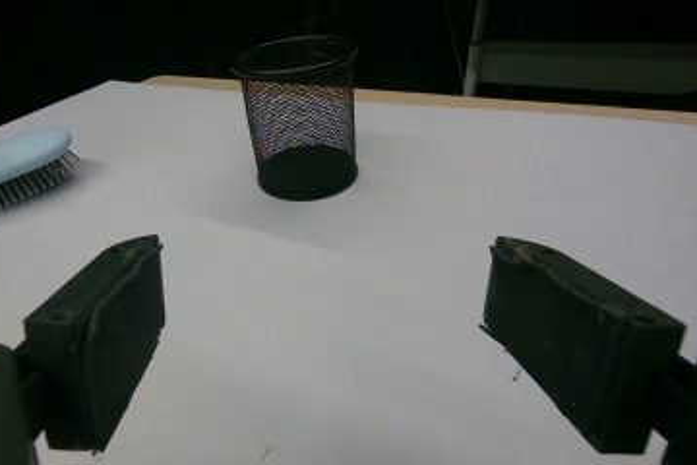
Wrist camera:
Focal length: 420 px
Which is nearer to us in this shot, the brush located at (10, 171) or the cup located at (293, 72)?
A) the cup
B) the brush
A

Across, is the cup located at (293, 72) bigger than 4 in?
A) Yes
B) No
B

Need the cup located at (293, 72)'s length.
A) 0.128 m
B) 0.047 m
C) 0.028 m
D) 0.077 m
A

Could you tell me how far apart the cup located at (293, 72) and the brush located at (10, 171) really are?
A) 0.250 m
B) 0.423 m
A

